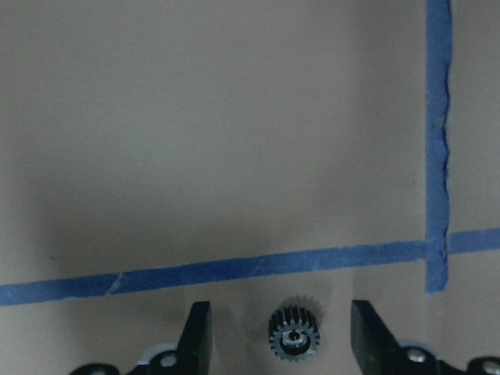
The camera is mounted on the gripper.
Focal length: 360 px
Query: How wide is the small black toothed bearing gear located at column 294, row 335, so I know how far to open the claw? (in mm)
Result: 22
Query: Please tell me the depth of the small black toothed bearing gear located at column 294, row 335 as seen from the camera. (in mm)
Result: 161
